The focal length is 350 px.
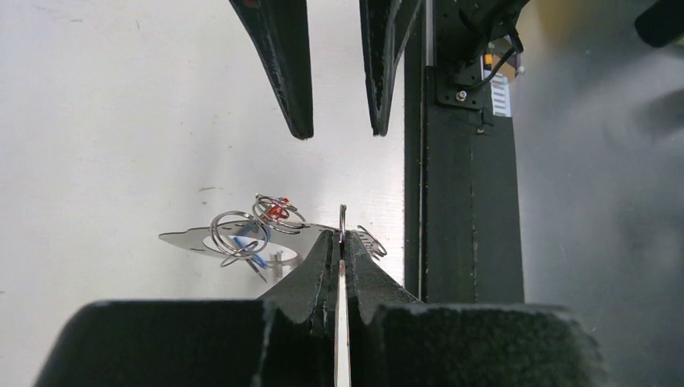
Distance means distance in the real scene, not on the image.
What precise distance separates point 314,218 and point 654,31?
0.652 metres

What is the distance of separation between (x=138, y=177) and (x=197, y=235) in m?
0.093

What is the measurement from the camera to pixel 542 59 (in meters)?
0.539

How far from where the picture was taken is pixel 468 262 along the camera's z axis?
1.399 feet

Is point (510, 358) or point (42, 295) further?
point (42, 295)

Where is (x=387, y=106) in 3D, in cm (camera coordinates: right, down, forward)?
(1.6, -3.5, 13.7)

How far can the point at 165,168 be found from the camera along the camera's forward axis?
392 mm

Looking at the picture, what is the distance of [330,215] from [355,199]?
3.7cm

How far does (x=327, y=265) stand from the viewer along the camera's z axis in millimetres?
103

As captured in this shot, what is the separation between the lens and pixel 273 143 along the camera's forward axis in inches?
16.64

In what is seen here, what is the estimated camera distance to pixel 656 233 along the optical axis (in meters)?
0.492

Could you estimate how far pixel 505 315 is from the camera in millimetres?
33

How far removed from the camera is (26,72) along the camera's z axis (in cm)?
39.3

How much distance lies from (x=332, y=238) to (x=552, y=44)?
593mm

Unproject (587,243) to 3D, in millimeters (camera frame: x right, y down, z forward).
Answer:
(323, 63, 466)

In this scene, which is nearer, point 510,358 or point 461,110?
point 510,358

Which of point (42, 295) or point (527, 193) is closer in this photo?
point (42, 295)
